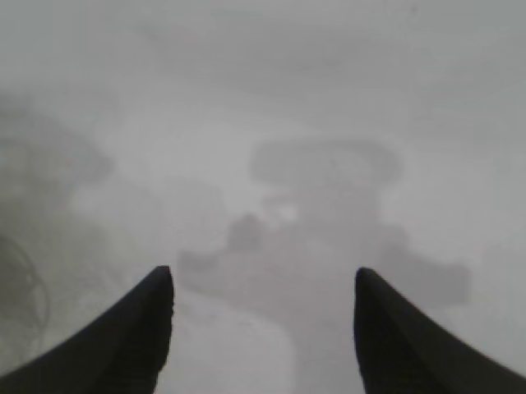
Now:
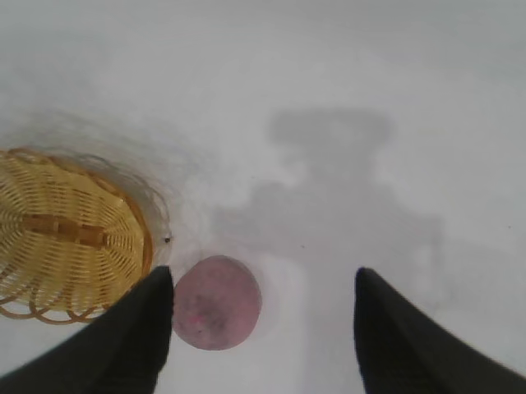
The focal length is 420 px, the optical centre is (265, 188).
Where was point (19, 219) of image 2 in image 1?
out of view
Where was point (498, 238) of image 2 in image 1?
out of view
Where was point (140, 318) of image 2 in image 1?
on the gripper
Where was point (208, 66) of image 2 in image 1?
[147, 183]
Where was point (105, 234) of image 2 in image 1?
out of view
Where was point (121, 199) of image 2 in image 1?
out of view
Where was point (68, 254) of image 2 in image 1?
out of view
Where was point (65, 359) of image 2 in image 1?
on the gripper
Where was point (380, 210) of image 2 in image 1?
hidden
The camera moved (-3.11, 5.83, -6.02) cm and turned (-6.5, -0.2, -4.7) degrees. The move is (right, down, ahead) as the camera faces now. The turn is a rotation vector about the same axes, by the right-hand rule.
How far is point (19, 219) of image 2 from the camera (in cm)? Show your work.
In image 1: out of view, so can't triangulate
Estimated depth ≈ 34.6 cm
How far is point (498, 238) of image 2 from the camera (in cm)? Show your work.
In image 1: out of view, so can't triangulate
Estimated depth ≈ 31.6 cm
